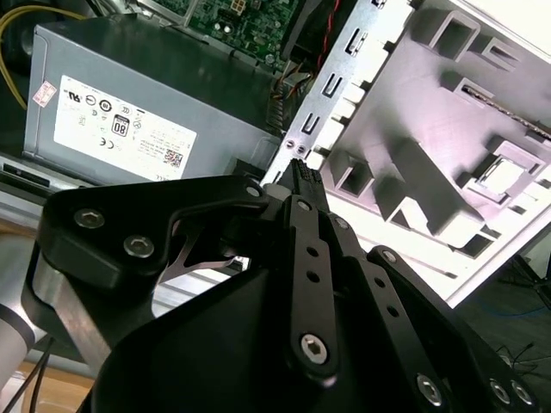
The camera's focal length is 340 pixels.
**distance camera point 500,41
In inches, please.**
approximately 11.1in

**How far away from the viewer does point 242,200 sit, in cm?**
approximately 11.0cm

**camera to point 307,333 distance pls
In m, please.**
approximately 0.066m

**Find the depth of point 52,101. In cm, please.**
approximately 19.0cm

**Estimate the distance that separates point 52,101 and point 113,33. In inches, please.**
approximately 2.3in

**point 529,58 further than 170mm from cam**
yes

